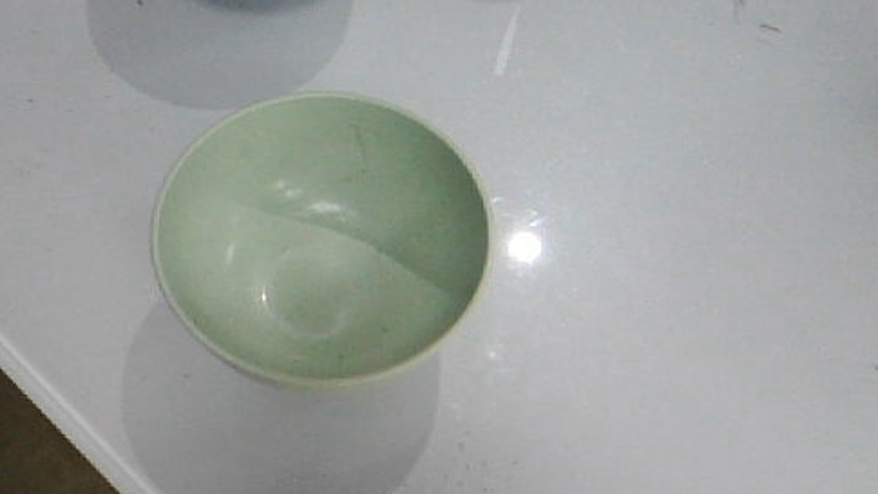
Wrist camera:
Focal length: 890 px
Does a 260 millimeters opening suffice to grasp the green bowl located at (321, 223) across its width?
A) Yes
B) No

A

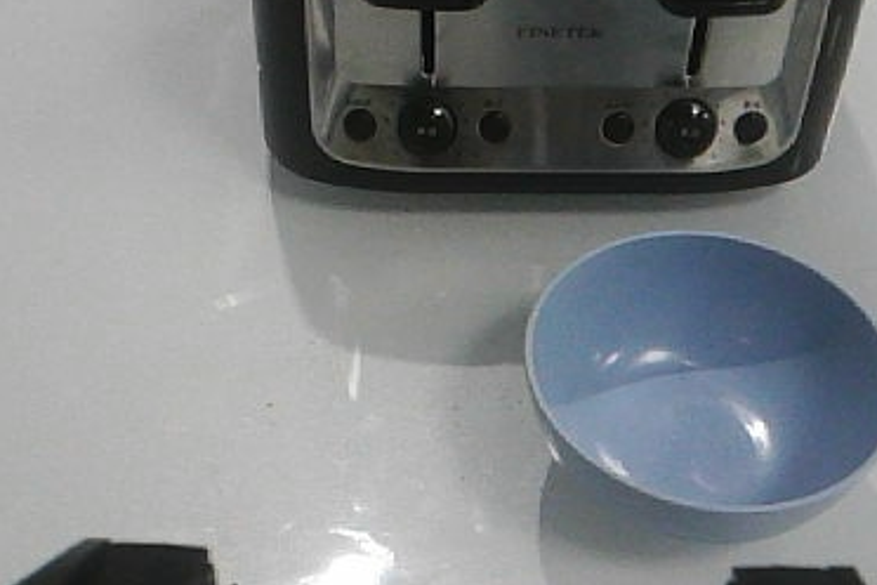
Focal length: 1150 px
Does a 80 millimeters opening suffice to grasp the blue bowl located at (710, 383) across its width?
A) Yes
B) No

B

